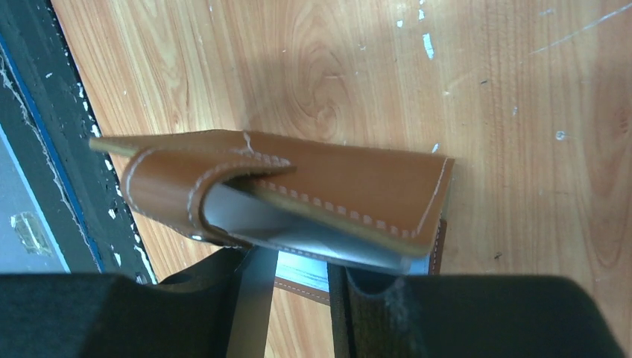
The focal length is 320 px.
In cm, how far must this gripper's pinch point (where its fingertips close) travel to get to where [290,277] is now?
5.1

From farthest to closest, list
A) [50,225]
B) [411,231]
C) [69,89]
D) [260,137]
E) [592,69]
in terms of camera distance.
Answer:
[50,225] > [69,89] > [260,137] > [592,69] > [411,231]

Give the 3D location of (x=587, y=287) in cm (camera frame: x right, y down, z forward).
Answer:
(10.4, 4.2, 12.0)

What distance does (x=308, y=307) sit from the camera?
187mm

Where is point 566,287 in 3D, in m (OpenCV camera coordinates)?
(0.026, 0.011, 0.033)

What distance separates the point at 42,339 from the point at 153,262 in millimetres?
237

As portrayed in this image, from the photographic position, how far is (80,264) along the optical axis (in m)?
0.288

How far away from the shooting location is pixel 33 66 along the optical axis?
0.221 meters

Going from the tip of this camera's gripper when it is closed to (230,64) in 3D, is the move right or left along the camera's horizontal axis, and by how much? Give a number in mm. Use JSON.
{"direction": "left", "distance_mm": 34}

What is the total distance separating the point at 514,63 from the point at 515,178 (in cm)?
4.1

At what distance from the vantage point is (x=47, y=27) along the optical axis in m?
0.202

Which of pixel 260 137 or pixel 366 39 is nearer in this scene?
pixel 366 39

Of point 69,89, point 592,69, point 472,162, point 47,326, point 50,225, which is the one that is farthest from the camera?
point 50,225

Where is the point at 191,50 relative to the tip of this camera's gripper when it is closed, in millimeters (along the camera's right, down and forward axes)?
(-56, -84, 12)

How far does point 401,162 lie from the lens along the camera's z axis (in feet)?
0.395

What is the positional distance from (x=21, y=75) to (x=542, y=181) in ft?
1.059

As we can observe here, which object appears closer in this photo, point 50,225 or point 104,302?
point 104,302

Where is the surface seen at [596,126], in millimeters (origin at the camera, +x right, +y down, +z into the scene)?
(92, -16, 103)

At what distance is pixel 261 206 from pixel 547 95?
100mm

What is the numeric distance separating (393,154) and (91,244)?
0.269 m

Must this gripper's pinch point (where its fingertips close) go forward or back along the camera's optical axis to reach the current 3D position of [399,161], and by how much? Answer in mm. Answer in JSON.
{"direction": "back", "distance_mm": 28}

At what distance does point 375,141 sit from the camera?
0.448 feet

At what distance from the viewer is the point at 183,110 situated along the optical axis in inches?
6.97

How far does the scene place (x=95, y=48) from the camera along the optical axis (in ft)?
0.625

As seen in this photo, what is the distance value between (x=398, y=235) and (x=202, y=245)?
165mm

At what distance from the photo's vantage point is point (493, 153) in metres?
0.119

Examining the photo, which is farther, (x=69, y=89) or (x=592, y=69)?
(x=69, y=89)
